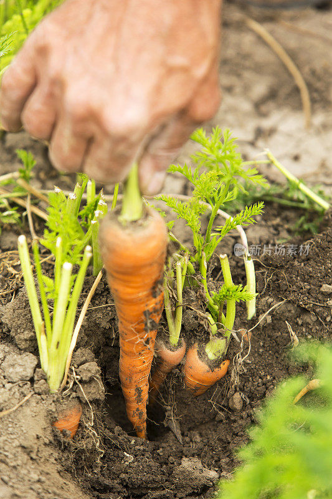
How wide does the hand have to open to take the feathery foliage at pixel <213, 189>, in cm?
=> 7.3cm
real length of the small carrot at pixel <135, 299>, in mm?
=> 164mm
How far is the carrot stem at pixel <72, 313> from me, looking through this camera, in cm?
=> 43.6cm
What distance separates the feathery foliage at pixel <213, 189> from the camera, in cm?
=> 47.1cm
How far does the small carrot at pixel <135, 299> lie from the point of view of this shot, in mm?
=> 440mm
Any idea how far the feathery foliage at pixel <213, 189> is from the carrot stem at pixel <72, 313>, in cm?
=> 13.1cm
